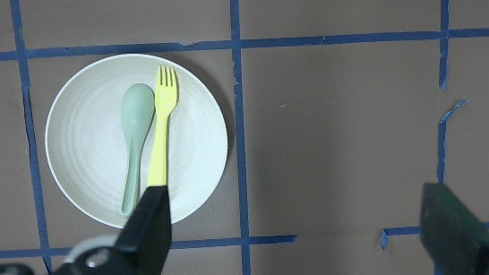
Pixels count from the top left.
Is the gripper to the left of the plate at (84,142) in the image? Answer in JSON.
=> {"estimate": false}
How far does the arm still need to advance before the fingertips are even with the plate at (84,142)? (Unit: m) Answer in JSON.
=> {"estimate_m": 0.300}
